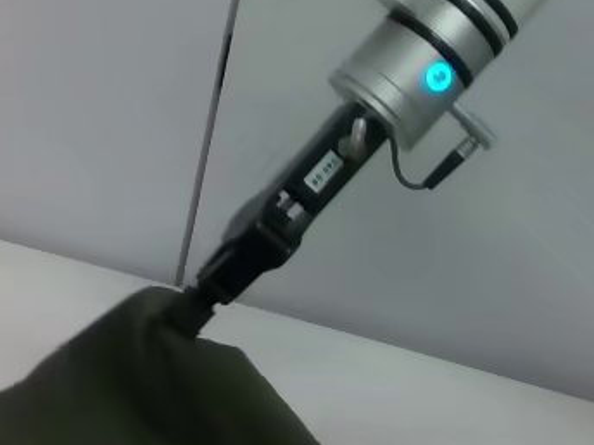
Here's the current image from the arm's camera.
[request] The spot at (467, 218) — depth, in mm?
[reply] 770 mm
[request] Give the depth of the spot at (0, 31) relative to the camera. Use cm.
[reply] 79.5 cm
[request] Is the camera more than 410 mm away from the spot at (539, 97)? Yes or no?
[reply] Yes
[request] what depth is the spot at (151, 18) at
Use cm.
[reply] 77.5 cm
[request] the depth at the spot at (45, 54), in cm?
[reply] 79.4 cm
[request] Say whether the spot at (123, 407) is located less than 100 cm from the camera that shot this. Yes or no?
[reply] Yes
